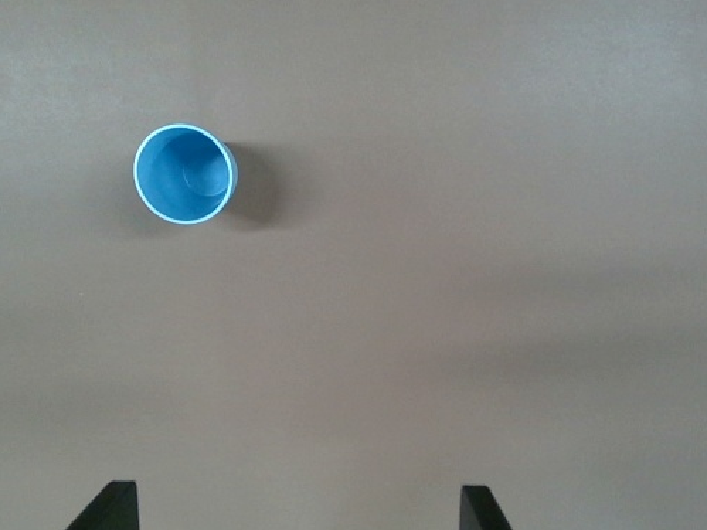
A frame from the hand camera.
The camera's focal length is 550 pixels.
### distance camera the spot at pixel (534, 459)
The spot at pixel (534, 459) is at a depth of 0.608 m.

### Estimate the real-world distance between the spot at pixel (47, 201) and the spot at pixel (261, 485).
The actual distance between the spot at pixel (47, 201) and the spot at pixel (261, 485) is close to 0.375 m.

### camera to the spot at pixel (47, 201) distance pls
The photo places the spot at pixel (47, 201) at a depth of 0.537 m.

